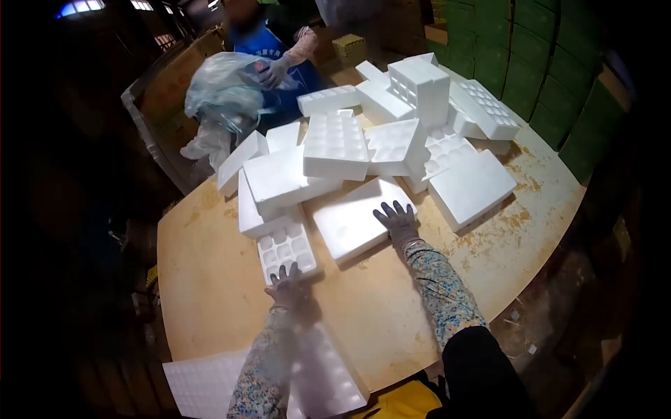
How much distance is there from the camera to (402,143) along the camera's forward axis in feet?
1.946

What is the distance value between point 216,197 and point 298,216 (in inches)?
22.93

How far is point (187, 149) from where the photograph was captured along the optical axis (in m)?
0.985

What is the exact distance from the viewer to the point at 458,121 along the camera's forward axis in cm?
65.5

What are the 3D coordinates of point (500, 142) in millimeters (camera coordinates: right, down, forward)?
(733, -258, 671)

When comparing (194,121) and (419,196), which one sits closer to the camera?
(419,196)

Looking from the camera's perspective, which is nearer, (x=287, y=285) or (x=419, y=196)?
(x=287, y=285)

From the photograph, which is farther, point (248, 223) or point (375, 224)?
point (248, 223)

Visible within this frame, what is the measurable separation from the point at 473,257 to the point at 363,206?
15.59 inches

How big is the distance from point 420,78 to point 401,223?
0.463 metres

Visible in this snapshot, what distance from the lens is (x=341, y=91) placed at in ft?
3.018

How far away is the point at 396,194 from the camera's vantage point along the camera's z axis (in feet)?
2.121

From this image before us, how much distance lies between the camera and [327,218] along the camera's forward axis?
689mm

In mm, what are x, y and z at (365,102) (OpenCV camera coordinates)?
(154, -429, 831)

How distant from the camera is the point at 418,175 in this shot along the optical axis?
25.68 inches

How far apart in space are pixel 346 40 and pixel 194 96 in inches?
74.91

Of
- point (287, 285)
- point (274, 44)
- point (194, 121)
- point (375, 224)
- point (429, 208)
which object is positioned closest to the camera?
point (287, 285)

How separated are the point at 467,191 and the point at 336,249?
46.0cm

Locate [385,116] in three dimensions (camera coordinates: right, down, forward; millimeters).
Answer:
(219, -335, 761)

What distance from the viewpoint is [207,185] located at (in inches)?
42.74

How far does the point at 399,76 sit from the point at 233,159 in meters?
0.791

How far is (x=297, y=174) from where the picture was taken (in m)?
0.640

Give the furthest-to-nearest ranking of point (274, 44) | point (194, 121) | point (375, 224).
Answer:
point (194, 121)
point (274, 44)
point (375, 224)
